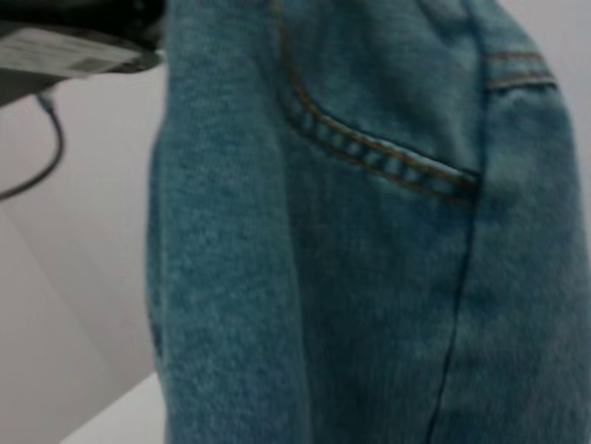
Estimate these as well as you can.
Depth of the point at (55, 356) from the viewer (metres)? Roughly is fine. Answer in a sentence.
From where the picture was taken, the point at (55, 356) is about 1.4 m away.
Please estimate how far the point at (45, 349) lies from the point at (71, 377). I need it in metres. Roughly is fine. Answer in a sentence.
Measured point to point, the point at (45, 349) and the point at (71, 377) are 0.1 m apart.
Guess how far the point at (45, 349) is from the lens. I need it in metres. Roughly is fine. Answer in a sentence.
The image puts the point at (45, 349) at a depth of 1.3 m.
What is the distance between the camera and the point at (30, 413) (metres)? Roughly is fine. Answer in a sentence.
Looking through the camera, the point at (30, 413) is about 1.3 m away.
